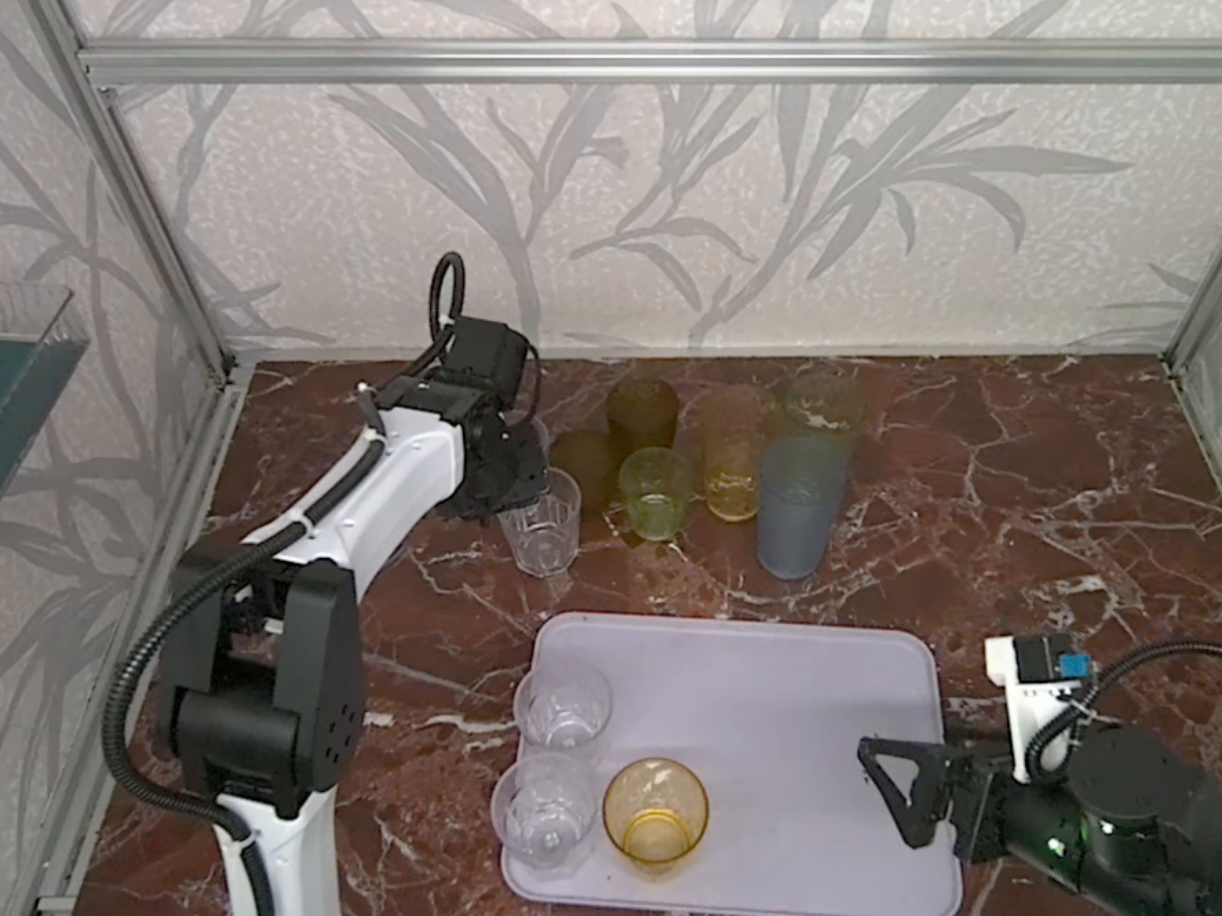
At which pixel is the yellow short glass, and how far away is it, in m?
(657, 809), 0.869 m
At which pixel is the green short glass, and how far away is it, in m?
(657, 481), 1.072 m
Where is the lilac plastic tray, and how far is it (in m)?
(776, 719), 0.967 m
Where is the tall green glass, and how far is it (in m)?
(824, 389), 1.270 m
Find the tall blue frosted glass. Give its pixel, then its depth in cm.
(805, 474), 103.5 cm
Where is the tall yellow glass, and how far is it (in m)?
(728, 423), 1.048 m
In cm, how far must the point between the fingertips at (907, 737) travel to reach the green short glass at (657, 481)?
42.0
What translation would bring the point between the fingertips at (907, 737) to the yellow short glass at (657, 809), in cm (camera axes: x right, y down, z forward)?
-18.1, 10.0, 13.3
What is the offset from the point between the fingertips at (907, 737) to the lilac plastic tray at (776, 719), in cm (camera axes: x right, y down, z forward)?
-6.8, 4.9, 23.1
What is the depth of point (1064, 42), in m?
0.982
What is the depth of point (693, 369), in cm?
123.0
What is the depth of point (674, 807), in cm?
86.1
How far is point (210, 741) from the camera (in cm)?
53.3
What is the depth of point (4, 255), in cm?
89.5
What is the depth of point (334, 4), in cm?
94.2
